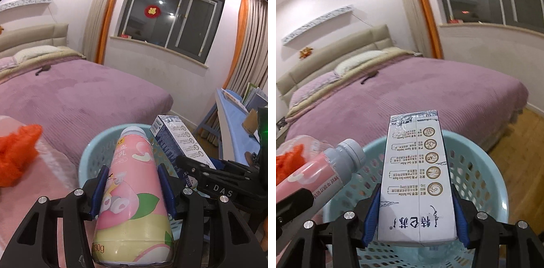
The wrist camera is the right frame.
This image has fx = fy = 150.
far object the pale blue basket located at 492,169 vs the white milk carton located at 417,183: pale blue basket
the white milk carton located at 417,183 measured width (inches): 2
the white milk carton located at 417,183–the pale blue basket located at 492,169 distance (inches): 5
